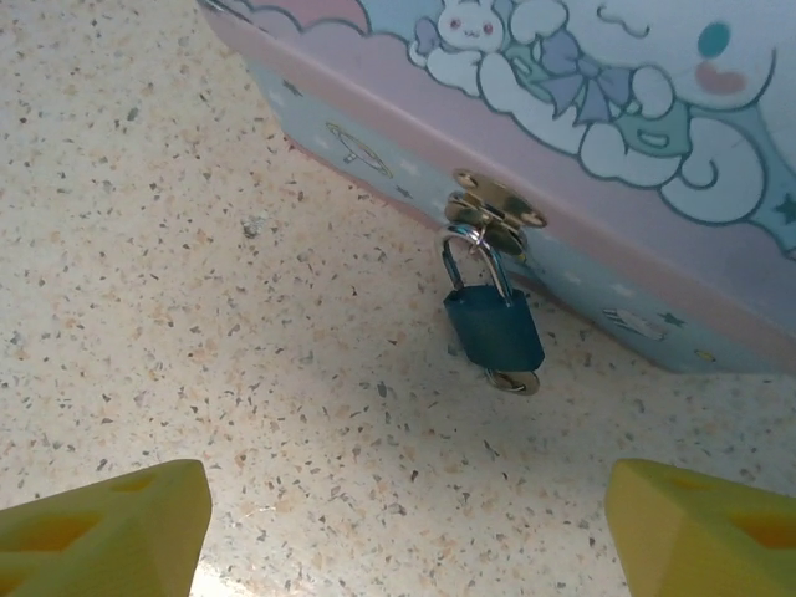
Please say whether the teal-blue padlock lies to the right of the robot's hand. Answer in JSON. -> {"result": true}
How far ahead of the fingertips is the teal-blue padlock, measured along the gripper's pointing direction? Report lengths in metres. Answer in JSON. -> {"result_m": 0.054}
